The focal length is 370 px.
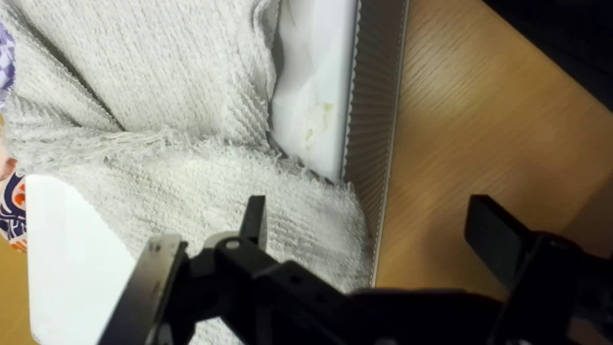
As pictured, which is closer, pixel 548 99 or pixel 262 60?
pixel 262 60

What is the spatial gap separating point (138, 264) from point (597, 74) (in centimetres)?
35.5

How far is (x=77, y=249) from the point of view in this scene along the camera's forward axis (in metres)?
0.291

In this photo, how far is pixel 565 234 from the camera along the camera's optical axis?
315 mm

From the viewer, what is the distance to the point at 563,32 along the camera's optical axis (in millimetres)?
302

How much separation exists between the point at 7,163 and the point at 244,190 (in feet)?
1.285

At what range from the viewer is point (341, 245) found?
0.212 m

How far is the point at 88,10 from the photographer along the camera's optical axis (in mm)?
261

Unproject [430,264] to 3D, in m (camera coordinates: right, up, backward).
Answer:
(0.118, -0.088, -0.354)

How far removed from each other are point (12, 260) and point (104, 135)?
494 millimetres

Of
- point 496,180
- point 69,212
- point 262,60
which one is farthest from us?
point 496,180

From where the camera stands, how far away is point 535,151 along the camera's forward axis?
0.315 metres

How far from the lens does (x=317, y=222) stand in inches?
8.34

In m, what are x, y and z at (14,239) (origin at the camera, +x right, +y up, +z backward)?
(-0.389, -0.089, -0.488)

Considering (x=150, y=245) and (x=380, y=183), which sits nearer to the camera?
(x=150, y=245)

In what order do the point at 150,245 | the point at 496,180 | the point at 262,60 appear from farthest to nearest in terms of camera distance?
the point at 496,180, the point at 262,60, the point at 150,245

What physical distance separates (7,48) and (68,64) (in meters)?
0.194

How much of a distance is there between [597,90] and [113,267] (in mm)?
402

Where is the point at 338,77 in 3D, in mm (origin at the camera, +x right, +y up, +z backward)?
(17, 51, -198)

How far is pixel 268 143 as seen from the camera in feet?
0.718

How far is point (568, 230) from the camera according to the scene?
31.3cm

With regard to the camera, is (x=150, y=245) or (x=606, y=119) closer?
(x=150, y=245)

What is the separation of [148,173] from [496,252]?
20.7cm
